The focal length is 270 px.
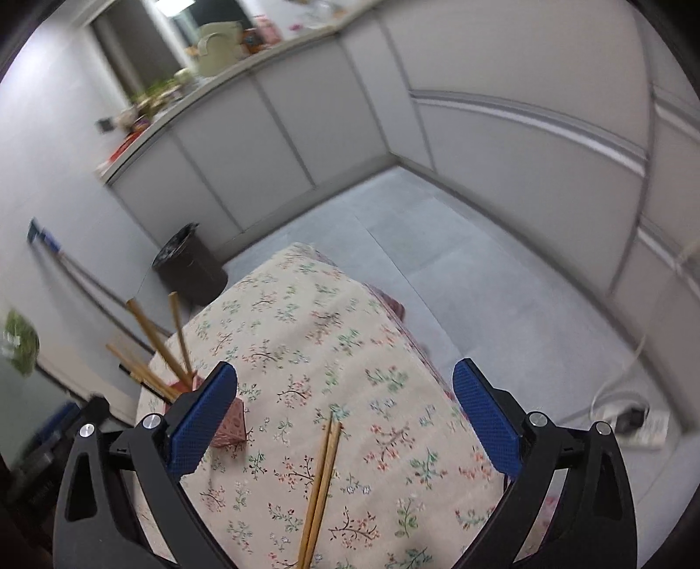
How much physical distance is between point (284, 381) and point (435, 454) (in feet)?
0.764

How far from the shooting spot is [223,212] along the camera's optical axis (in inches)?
44.46

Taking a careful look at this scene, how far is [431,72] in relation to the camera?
0.526m

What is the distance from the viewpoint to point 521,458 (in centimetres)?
5.5

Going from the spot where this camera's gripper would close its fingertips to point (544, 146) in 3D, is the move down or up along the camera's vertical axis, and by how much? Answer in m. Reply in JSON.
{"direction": "up", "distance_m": 0.321}

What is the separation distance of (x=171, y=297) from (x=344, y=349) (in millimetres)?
235

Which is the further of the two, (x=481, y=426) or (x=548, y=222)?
(x=548, y=222)

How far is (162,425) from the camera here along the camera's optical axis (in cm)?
6.1

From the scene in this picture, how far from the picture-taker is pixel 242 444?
1.055 ft

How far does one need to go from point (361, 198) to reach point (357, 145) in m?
0.266

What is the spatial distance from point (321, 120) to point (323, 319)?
98.7cm

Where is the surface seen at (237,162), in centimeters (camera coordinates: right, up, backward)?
(-46.8, 55.0, -100.9)

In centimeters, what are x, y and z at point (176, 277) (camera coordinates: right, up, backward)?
(-71.3, 5.0, -98.1)

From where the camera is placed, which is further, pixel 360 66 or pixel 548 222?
pixel 360 66

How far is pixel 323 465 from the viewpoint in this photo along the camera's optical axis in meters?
0.263

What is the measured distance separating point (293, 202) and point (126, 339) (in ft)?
3.084

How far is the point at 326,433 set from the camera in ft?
0.948

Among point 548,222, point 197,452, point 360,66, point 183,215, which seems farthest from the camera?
point 183,215

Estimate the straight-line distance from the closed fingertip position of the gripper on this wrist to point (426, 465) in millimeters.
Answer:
190

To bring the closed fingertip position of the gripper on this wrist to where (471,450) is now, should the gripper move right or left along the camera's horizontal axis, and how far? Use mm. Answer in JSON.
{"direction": "right", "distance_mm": 125}

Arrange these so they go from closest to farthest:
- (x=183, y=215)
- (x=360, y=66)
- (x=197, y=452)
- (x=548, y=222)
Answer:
1. (x=197, y=452)
2. (x=548, y=222)
3. (x=360, y=66)
4. (x=183, y=215)

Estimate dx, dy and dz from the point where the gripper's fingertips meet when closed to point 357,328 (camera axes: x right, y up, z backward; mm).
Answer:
(16, -19, -250)

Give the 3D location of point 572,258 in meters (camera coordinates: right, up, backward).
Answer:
(0.523, 0.071, -0.451)

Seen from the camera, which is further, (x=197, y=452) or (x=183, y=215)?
(x=183, y=215)

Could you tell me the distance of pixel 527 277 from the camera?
23.09 inches

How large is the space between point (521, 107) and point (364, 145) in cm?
88.6

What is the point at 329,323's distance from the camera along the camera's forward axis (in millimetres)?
403
